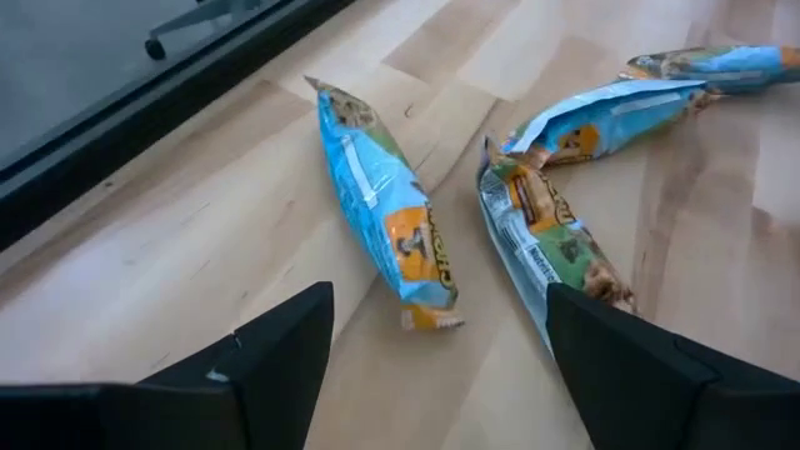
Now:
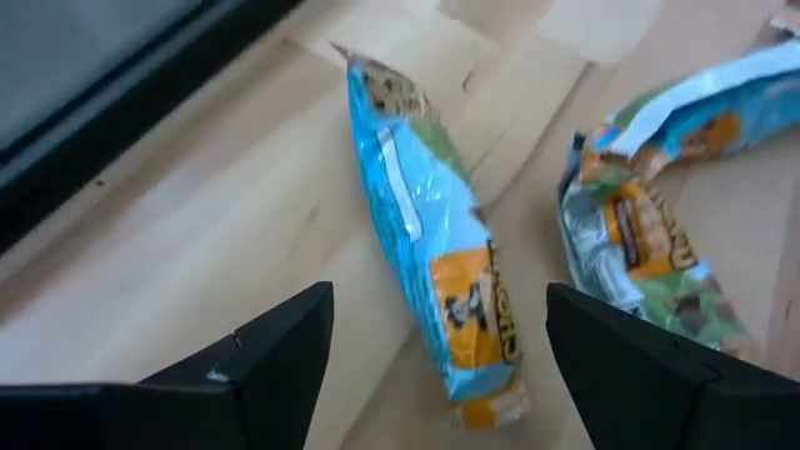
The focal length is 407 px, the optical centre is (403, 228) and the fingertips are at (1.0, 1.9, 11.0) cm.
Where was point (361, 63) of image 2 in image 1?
[328, 89]
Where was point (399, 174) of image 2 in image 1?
[358, 165]
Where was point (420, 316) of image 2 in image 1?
[379, 256]
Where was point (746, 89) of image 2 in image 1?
[598, 108]
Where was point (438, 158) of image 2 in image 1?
[387, 151]
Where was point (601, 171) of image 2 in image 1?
[505, 159]
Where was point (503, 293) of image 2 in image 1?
[438, 238]
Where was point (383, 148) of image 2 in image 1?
[345, 149]
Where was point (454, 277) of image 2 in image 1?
[402, 225]
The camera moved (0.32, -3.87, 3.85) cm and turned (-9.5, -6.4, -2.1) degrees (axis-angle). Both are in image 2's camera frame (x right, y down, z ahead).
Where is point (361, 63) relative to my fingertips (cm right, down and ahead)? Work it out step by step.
Match in image 1: (328, 89)
Lens distortion: small
Corrected for the turn = (328, 89) rotated by (9.5, 6.4, 2.1) degrees = (377, 9)
Parallax in y = 9 - 63 = -54 px
Pixels from centre = 9 - 228 = -219 px
Depth = (focal length × move down - pixels from centre × move ahead) / parallax = (407 × (-3.87) - (-219) × 3.85) / (-54) = (-1575.09 - (-843.15)) / (-54) = -731.94 / (-54) = 13.6 cm
Right of the camera = (x - centre x) × depth / focal length = (361 - 403) × 13.6 / 407 = -1.4 cm
Down from the camera = (y - centre y) × depth / focal length = (63 - 228) × 13.6 / 407 = -5.5 cm
Offset = (right, down, depth) - fingertips = (-1.4, -5.5, 13.6) - (1.0, 1.9, 11.0) = (-2.4, -7.4, 2.6) cm
Between the fingers? no
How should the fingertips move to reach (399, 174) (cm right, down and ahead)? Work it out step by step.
Match in image 1: (358, 165)
Lens distortion: small
Corrected for the turn = (358, 165) rotated by (9.5, 6.4, 2.1) degrees = (407, 93)
Parallax in y = 93 - 174 = -81 px
Pixels from centre = 93 - 228 = -135 px
Depth = (focal length × move down - pixels from centre × move ahead) / parallax = (407 × (-3.87) - (-135) × 3.85) / (-81) = (-1575.09 - (-519.75)) / (-81) = -1055.34 / (-81) = 13.0 cm
Right of the camera = (x - centre x) × depth / focal length = (399 - 403) × 13.0 / 407 = -0.1 cm
Down from the camera = (y - centre y) × depth / focal length = (174 - 228) × 13.0 / 407 = -1.7 cm
Offset = (right, down, depth) - fingertips = (-0.1, -1.7, 13.0) - (1.0, 1.9, 11.0) = (-1.1, -3.6, 2.0) cm
Between the fingers? no
